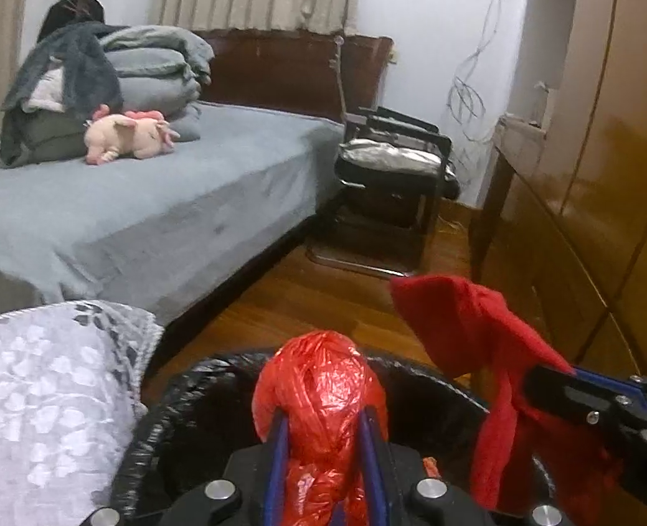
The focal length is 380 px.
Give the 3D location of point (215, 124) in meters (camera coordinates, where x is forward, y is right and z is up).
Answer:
(1.666, -0.500, 0.665)

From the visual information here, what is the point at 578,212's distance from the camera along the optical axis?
623mm

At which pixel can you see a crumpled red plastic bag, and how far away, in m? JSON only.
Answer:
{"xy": [318, 386], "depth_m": 0.110}

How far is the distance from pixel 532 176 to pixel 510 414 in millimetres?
1100

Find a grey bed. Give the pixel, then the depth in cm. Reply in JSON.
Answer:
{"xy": [106, 206], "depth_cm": 71.4}

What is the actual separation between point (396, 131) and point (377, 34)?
116.5cm

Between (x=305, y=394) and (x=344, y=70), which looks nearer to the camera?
(x=305, y=394)

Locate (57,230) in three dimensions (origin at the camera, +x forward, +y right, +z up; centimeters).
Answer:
(58.9, -49.5, 8.1)

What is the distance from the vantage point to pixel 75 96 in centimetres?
102.1

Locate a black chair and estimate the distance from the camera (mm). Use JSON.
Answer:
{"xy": [399, 169], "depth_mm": 1363}

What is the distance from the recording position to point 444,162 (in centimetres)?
130.6

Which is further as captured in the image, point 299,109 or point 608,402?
point 299,109

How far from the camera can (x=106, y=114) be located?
104.8cm

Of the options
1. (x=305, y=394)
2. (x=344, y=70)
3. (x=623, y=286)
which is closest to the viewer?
(x=305, y=394)

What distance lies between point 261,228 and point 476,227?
1303 millimetres

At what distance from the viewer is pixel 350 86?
139.0 centimetres

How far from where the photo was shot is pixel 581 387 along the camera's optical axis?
12.3 centimetres

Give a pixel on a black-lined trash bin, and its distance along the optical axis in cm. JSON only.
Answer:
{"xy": [175, 411], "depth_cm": 23.8}

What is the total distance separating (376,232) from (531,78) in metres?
1.28

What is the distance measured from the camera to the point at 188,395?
0.828ft

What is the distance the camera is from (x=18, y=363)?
0.27 m
